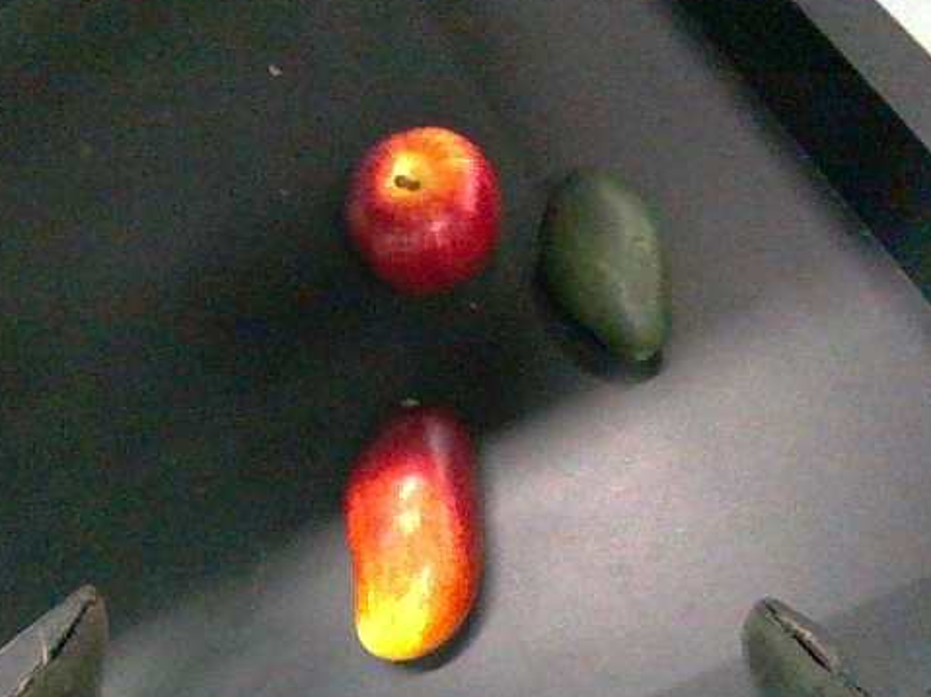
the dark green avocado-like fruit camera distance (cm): 36.2
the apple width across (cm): 7.5
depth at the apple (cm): 37.3
